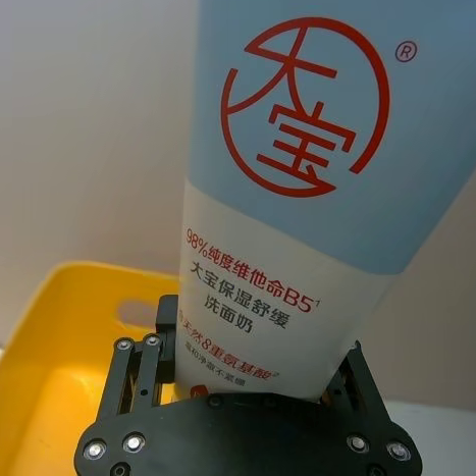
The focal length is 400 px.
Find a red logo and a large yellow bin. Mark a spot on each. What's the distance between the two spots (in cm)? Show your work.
Red logo: pixel (300, 165), depth ≈ 8.2 cm
Large yellow bin: pixel (32, 412), depth ≈ 33.6 cm
Gap across the image ≈ 23.7 cm
Depth gap = 33.6 − 8.2 = 25.4 cm
Total distance = √(gap across the image² + depth gap²) = √(23.7² + 25.4²) = 34.7 cm
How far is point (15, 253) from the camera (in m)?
0.373
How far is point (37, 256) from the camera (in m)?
0.377
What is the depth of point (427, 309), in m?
0.450
